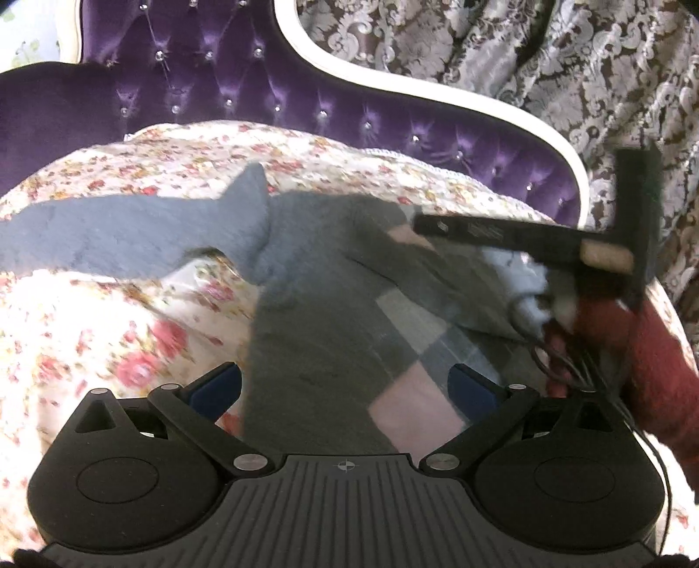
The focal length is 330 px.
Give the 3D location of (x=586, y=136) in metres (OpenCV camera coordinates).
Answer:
(0.568, -0.365, 0.544)

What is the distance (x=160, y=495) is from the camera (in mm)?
45

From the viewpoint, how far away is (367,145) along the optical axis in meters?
0.59

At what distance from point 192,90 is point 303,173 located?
0.33 meters

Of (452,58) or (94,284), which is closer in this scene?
(94,284)

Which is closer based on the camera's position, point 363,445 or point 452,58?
point 363,445

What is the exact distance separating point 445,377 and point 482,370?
36mm

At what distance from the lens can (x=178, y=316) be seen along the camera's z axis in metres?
0.19

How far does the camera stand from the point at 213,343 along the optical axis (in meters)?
0.19

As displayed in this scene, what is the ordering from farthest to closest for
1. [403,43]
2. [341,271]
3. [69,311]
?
[403,43] > [341,271] > [69,311]

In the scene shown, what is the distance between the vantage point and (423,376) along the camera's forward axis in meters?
0.21

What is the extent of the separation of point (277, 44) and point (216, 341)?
0.59 m

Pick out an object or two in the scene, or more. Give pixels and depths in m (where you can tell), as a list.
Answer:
- red sleeve (633, 341)
- small grey argyle sweater (315, 315): 0.228 m
- patterned curtain (524, 65): 0.450 m
- floral cloth (88, 328): 0.166 m
- purple tufted sofa (218, 88): 0.497 m

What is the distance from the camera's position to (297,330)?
0.702 feet

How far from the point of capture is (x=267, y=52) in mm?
485

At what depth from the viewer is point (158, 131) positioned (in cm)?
46.5

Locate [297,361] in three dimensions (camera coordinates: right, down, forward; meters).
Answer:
(-0.029, 0.042, 0.195)

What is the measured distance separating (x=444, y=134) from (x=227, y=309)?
0.55 metres
